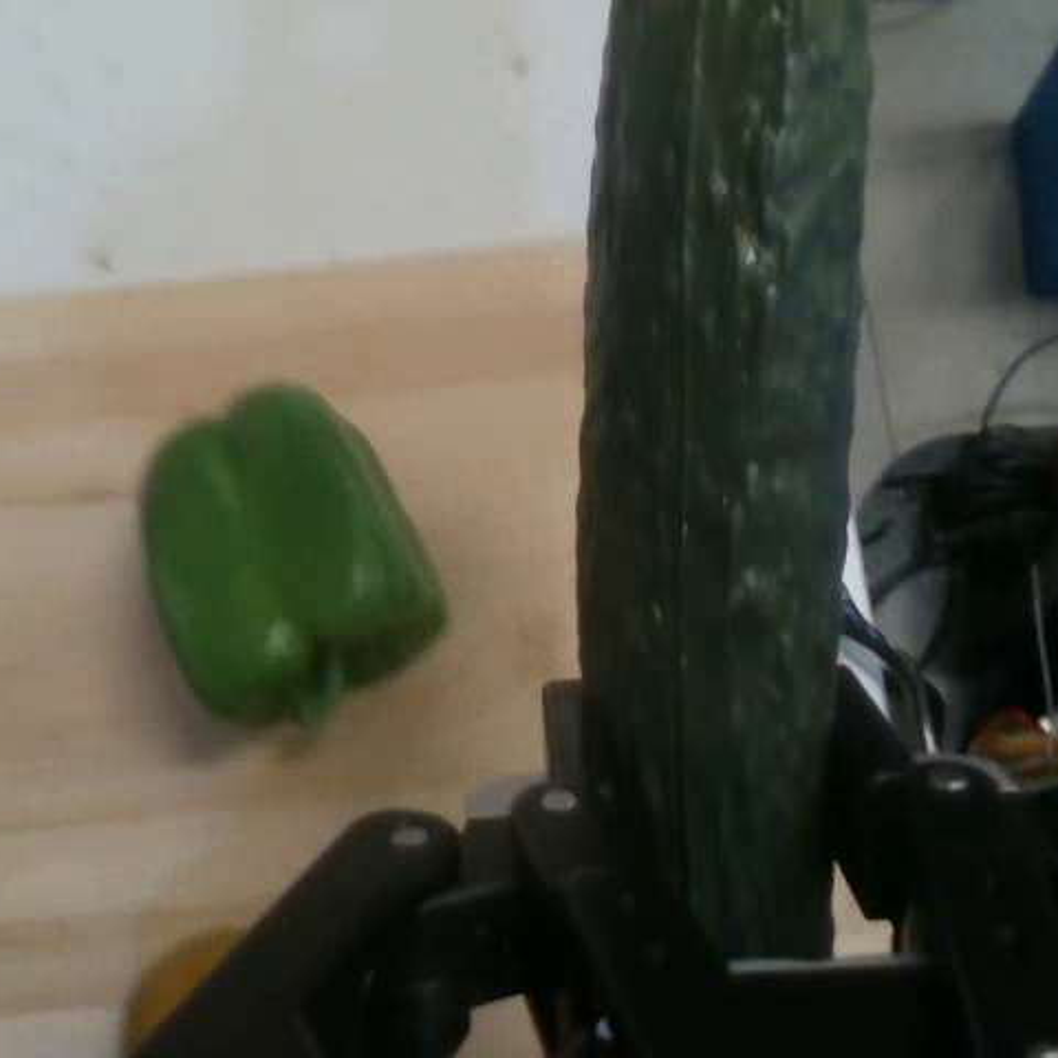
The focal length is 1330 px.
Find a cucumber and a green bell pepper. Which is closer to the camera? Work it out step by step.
Cucumber: at (735, 104), depth: about 14.5 cm
Green bell pepper: at (294, 583), depth: about 32.5 cm
Depths: 14.5 < 32.5
Answer: cucumber
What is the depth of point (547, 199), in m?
0.42
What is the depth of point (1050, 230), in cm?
97.6
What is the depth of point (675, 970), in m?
0.10
